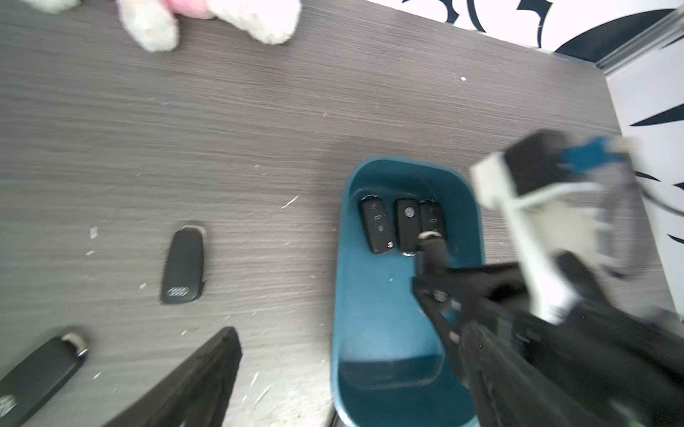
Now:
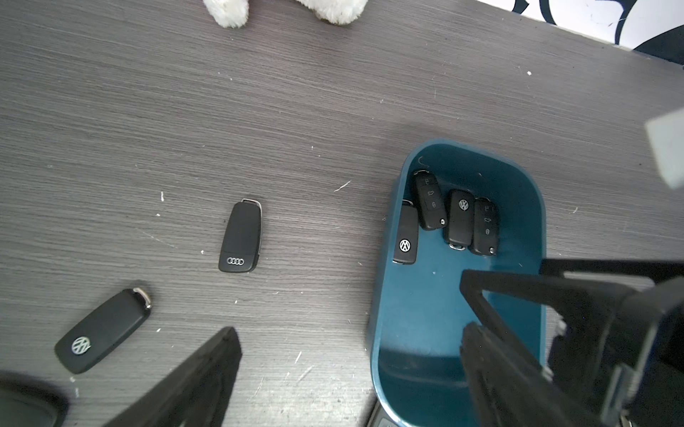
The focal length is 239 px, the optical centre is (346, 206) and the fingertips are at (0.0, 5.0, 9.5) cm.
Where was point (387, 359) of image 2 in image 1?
[348, 371]
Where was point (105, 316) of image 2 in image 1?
[31, 370]
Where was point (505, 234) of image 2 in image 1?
[451, 235]
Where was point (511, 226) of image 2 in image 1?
[455, 226]
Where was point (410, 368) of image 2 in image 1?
[374, 376]
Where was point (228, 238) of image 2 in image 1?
[170, 269]
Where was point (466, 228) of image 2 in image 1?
[415, 232]
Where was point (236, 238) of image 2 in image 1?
[178, 268]
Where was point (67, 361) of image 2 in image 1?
out of view
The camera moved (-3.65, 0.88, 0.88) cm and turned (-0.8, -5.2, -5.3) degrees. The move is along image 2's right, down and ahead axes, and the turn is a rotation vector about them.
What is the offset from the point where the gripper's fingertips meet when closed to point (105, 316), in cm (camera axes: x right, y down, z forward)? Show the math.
Same point in image 1: (31, 370)
Lens distortion: small
Corrected for the turn = (31, 370) rotated by (0.8, 5.2, 5.3) degrees = (75, 323)
Parallax in x = 75 - 105 = -30 px
Pixels from centre = 75 - 346 = -271 px
Depth = (focal length · move right - pixels from centre · move ahead) / parallax = (239 · (-3.65) - (-271) · 0.88) / (-30) = (-872.35 - (-238.48)) / (-30) = -633.87 / (-30) = 21.1 cm
Right of the camera ≈ -21.3 cm
Down from the camera ≈ 9.1 cm
From the fingertips = (right, down, depth) - fingertips = (-21.3, 9.1, 21.1) - (0.0, 5.0, 9.5) = (-21.3, 4.1, 11.6) cm
Is that point where the fingertips would close? no
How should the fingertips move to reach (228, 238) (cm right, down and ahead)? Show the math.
Same point in image 1: (170, 269)
Lens distortion: small
Corrected for the turn = (170, 269) rotated by (0.8, 5.2, 5.3) degrees = (197, 247)
Parallax in x = 197 - 228 = -31 px
Pixels from centre = 197 - 346 = -149 px
Depth = (focal length · move right - pixels from centre · move ahead) / parallax = (239 · (-3.65) - (-149) · 0.88) / (-31) = (-872.35 - (-131.12)) / (-31) = -741.23 / (-31) = 23.9 cm
Right of the camera ≈ -11.8 cm
Down from the camera ≈ 3.0 cm
From the fingertips = (right, down, depth) - fingertips = (-11.8, 3.0, 23.9) - (0.0, 5.0, 9.5) = (-11.8, -2.0, 14.4) cm
Is that point where the fingertips would close? no
